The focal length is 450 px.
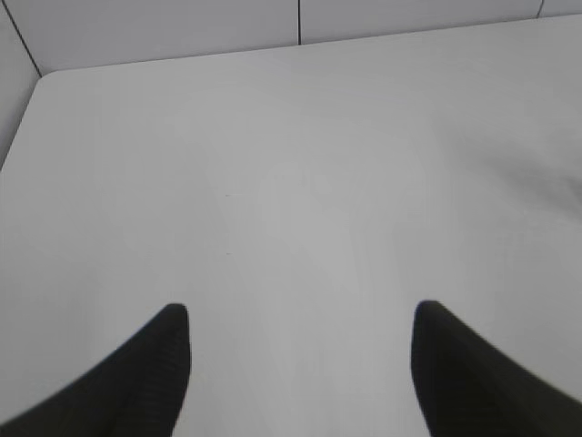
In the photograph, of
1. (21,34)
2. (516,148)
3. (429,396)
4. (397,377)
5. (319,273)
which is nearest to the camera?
(429,396)

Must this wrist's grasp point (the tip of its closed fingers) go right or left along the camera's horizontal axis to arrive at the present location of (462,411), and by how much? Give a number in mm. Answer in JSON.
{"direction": "right", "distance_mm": 31}

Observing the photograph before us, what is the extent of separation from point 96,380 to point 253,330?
0.297 meters

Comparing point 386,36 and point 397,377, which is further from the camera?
point 386,36

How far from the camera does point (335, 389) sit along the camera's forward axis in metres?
0.335

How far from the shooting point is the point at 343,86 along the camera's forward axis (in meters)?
0.611

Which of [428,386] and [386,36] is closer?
[428,386]

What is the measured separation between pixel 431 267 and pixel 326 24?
434mm

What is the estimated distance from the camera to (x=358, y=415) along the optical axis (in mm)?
321

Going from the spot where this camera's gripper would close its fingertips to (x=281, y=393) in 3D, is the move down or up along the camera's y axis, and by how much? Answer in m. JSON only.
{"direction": "down", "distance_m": 0.106}

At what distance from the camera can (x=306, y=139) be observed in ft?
1.767

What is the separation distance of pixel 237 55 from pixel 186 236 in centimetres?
35.1

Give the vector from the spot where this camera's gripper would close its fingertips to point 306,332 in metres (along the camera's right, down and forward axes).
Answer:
(0.010, 0.070, 0.247)

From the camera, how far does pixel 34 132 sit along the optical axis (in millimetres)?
572

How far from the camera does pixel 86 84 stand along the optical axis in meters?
0.645

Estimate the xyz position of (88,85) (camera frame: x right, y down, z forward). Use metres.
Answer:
(-0.289, -0.169, 0.643)

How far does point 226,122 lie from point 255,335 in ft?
0.970

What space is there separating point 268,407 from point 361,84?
436mm

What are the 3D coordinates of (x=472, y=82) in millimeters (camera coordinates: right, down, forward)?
(242, -162, 601)

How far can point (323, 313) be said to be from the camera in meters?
0.378

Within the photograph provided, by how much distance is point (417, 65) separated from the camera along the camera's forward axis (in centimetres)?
63.7

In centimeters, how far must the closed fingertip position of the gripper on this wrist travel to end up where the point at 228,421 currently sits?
24.1

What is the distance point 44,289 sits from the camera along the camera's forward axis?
40.7 centimetres

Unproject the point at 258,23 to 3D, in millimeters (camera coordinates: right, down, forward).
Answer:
(-48, -265, 662)

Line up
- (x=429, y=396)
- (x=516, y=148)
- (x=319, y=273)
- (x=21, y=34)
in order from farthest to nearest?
(x=21, y=34)
(x=516, y=148)
(x=319, y=273)
(x=429, y=396)

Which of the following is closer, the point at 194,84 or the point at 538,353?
the point at 538,353
